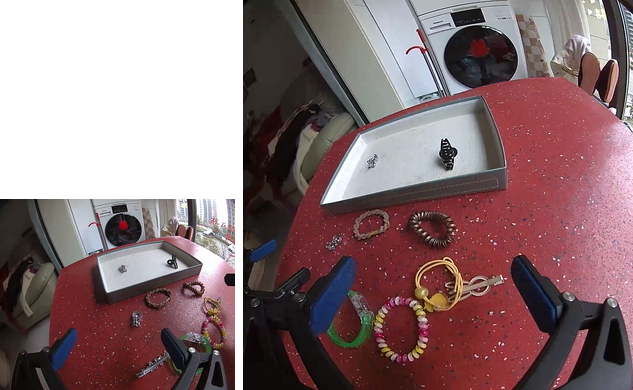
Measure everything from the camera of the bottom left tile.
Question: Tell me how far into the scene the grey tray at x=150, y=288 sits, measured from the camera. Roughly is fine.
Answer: 21 cm from the camera.

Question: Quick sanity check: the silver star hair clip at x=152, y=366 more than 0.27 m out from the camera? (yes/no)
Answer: no

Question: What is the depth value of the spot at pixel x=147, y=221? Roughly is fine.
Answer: The camera is 111 cm from the spot at pixel x=147, y=221.

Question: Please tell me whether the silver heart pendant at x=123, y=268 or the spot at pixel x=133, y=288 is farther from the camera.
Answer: I'd go with the silver heart pendant at x=123, y=268.

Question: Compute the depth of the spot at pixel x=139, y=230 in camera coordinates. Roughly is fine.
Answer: Depth: 115 cm.

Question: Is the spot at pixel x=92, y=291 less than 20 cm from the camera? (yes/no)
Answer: no

